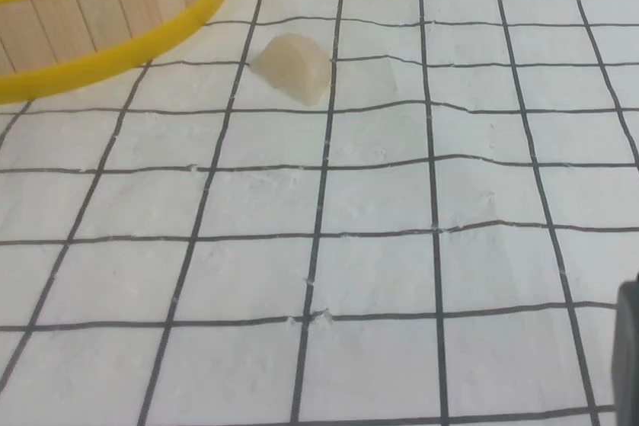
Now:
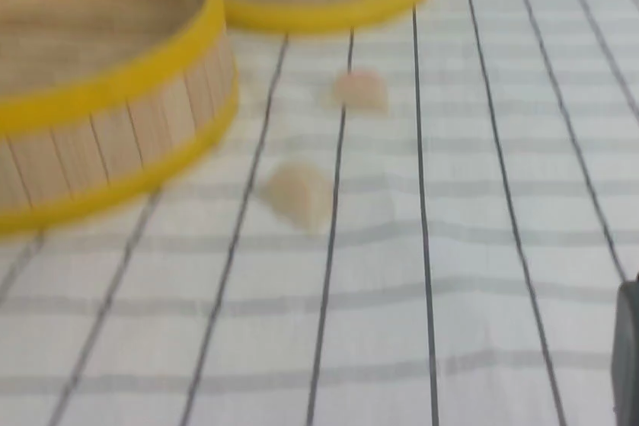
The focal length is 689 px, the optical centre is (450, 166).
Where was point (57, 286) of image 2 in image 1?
[46, 149]
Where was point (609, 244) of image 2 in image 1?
[619, 116]
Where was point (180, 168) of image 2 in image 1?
[172, 39]
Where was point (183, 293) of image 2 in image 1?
[178, 159]
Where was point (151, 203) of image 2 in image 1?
[142, 70]
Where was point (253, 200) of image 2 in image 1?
[247, 69]
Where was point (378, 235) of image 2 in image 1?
[380, 108]
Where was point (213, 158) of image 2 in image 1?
[207, 31]
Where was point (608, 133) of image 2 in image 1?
[620, 16]
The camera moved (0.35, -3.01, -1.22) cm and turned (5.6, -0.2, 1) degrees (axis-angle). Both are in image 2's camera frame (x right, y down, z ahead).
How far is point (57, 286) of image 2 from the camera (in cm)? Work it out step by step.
In image 1: (46, 149)
Lens distortion: small
Corrected for the turn = (46, 149) rotated by (-5.6, 0.2, -1) degrees = (48, 223)
Shift in y = 223 - 286 = -63 px
Pixels from centre = 223 - 166 = 57 px
Depth = (focal length · move down - pixels from centre · move ahead) / shift = (689 · (-3.01) - 57 · (-1.22)) / (-63) = (-2073.89 - (-69.54)) / (-63) = -2004.35 / (-63) = 31.8 cm
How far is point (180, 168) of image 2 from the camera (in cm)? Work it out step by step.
In image 1: (172, 39)
Lens distortion: small
Corrected for the turn = (172, 39) rotated by (-5.6, 0.2, -1) degrees = (177, 112)
Shift in y = 112 - 168 = -56 px
Pixels from centre = 112 - 166 = -54 px
Depth = (focal length · move down - pixels from centre · move ahead) / shift = (689 · (-3.01) - (-54) · (-1.22)) / (-56) = (-2073.89 - 65.88) / (-56) = -2139.77 / (-56) = 38.2 cm
